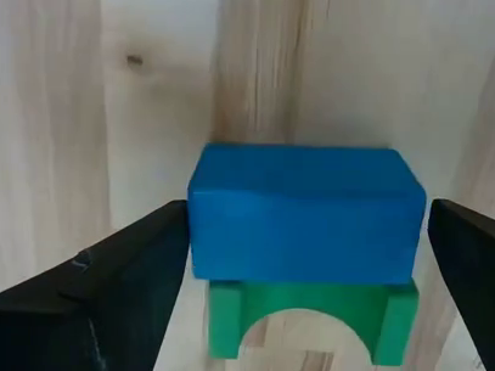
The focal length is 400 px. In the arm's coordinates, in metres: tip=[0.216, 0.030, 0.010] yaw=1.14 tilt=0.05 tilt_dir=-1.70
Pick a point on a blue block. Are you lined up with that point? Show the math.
Blue block: pixel (305, 214)
Where the gripper would land: (319, 219)
Error right in the picture ≈ -0.004 m
Error up in the picture ≈ 0.007 m
Picture right, in the arm's axes = (cos(yaw), sin(yaw)) = (cos(1.14), sin(1.14)) = (0.418, 0.909)
Picture up, in the arm's axes = (-sin(yaw), cos(yaw)) = (-0.909, 0.418)
Move = error right · picture right + error up · picture up = -0.004 · (0.418, 0.909) + 0.007 · (-0.909, 0.418) = (-0.008, -0.001) m
Goal = tip + move = (0.216, 0.030) + (-0.008, -0.001) = (0.208, 0.029) m
Length of the move = √((-0.008)² + (-0.001)²) = 0.008 m
Lined up (within 0.02 m)? 0.008 < 0.02, so yes
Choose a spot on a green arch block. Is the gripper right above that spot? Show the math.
Green arch block: pixel (398, 324)
Where the gripper would land: (319, 219)
Error right in the picture ≈ 0.024 m
Error up in the picture ≈ -0.032 m
Picture right, in the arm's axes = (cos(yaw), sin(yaw)) = (cos(1.14), sin(1.14)) = (0.418, 0.909)
Picture up, in the arm's axes = (-sin(yaw), cos(yaw)) = (-0.909, 0.418)
Move = error right · picture right + error up · picture up = 0.024 · (0.418, 0.909) + (-0.032) · (-0.909, 0.418) = (0.039, 0.008) m
Goal = tip + move = (0.216, 0.030) + (0.039, 0.008) = (0.255, 0.038) m
Length of the move = √(0.039² + 0.008²) = 0.040 m
Lined up (within 0.02 m)? 0.040 ≥ 0.02, so no
